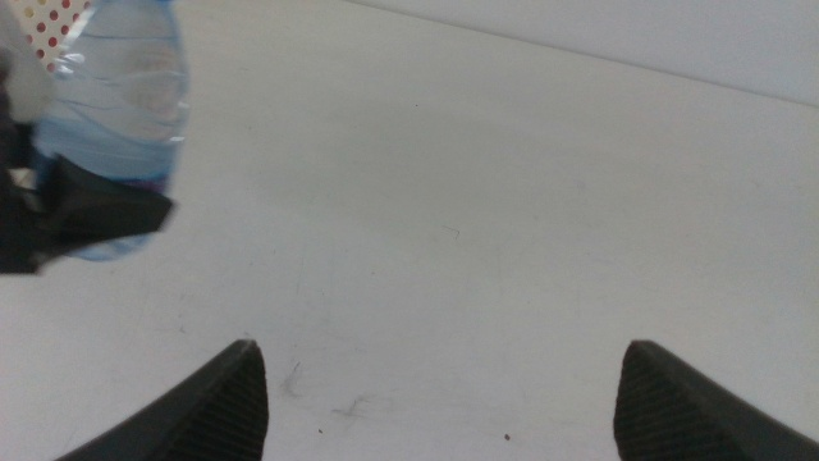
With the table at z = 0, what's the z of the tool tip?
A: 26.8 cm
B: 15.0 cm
A
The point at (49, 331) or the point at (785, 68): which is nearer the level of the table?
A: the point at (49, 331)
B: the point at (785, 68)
A
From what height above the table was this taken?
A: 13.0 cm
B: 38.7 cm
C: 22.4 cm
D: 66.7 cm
B
